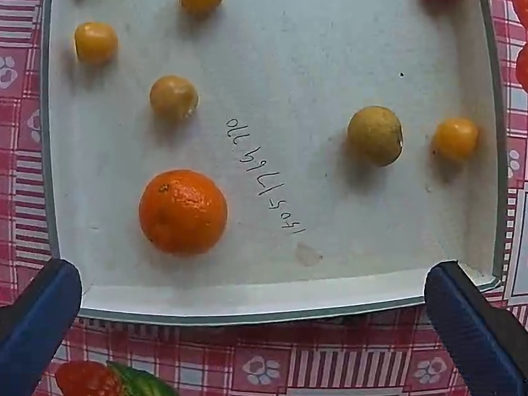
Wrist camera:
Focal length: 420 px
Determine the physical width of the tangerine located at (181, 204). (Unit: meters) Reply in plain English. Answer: Measured across, the tangerine located at (181, 204) comes to 0.039 m.
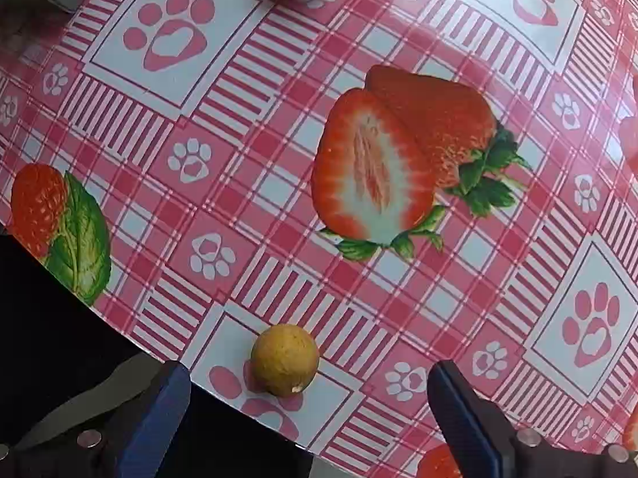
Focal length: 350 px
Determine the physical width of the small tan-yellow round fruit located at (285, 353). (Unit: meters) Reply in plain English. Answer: Measured across, the small tan-yellow round fruit located at (285, 353) comes to 0.030 m.
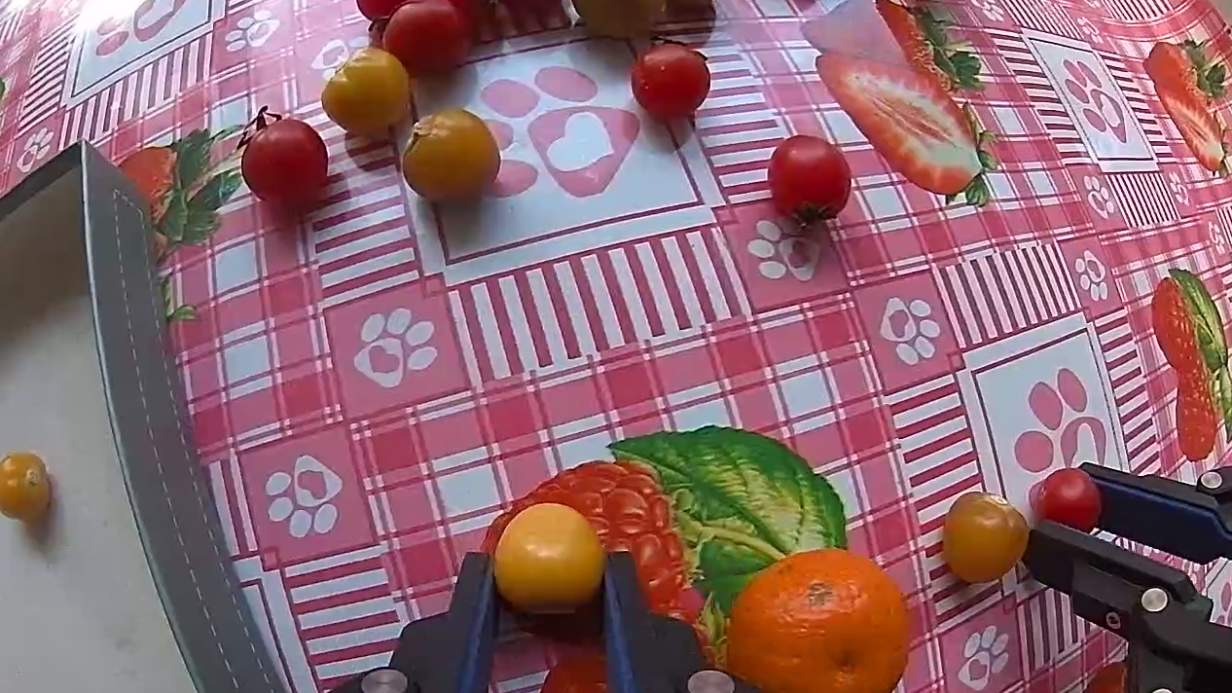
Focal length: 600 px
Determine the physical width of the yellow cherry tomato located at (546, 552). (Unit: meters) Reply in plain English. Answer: Measured across, the yellow cherry tomato located at (546, 552) comes to 0.022 m.
